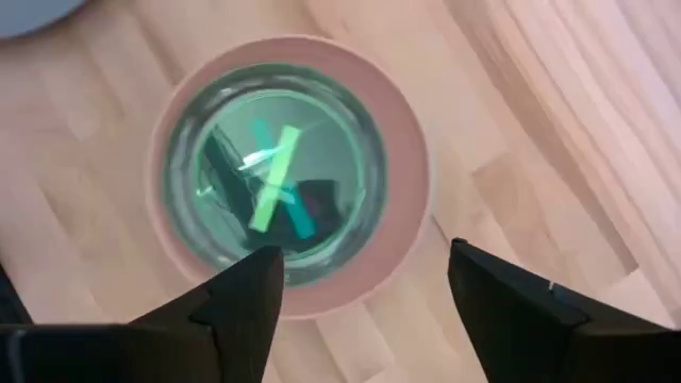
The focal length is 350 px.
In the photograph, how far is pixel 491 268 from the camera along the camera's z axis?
3.33 inches

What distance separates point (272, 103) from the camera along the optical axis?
25.0 centimetres

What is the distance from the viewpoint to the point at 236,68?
24.1cm

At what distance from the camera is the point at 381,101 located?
9.67 inches

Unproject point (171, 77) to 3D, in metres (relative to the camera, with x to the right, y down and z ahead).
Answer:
(-0.144, -0.102, 0.298)

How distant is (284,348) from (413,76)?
0.858 feet

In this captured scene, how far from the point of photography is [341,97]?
0.811ft

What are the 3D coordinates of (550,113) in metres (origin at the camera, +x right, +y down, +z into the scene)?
(0.197, -0.075, 0.318)

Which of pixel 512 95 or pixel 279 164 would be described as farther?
pixel 512 95

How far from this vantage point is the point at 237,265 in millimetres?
85

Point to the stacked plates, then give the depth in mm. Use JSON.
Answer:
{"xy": [289, 175], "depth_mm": 254}

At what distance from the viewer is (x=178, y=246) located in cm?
23.9

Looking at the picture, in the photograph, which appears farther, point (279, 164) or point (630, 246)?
point (630, 246)

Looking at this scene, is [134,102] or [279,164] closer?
[279,164]

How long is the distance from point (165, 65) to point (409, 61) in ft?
0.704

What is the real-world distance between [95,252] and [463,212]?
12.36 inches

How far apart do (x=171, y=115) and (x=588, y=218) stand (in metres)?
0.360

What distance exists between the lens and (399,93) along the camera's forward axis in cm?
24.4
